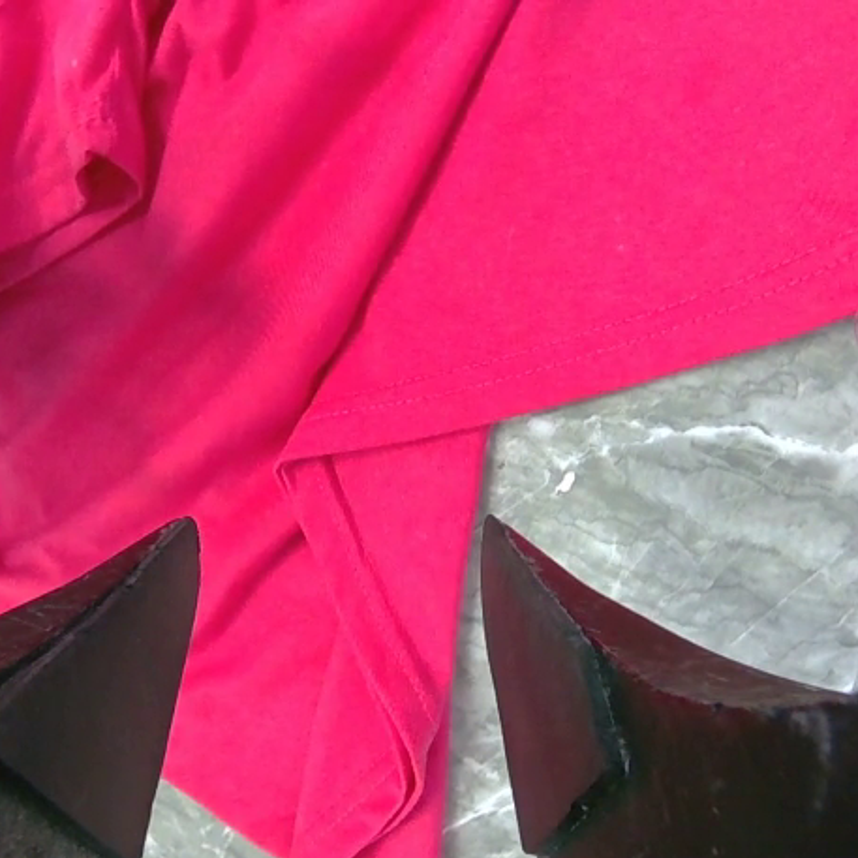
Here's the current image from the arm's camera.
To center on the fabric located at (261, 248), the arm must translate left.
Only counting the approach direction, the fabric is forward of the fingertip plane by 13.5 centimetres.
